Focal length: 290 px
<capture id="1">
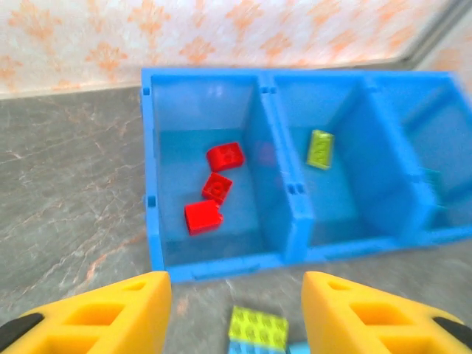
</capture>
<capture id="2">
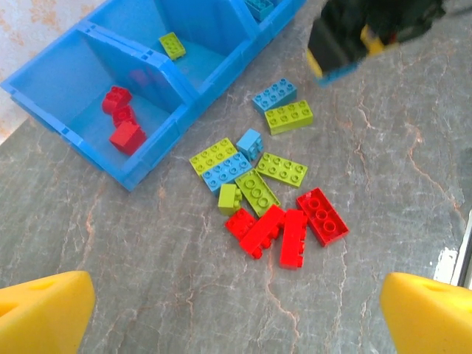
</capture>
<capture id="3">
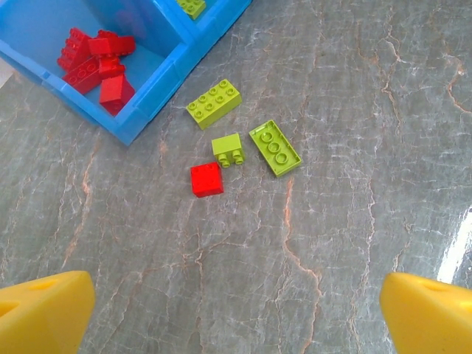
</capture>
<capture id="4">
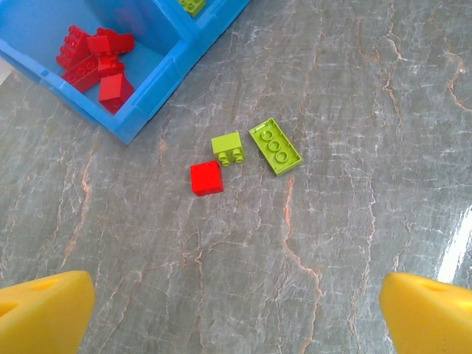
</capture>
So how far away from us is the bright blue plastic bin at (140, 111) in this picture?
13.5 inches

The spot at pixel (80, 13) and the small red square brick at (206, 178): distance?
13.7 inches

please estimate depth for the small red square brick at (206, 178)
12.6 inches

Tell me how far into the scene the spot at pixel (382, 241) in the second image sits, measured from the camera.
13.2 inches

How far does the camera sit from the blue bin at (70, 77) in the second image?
18.8 inches

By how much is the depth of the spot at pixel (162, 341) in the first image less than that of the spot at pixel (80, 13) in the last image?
14.1 inches

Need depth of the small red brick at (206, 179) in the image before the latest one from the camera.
12.6 inches

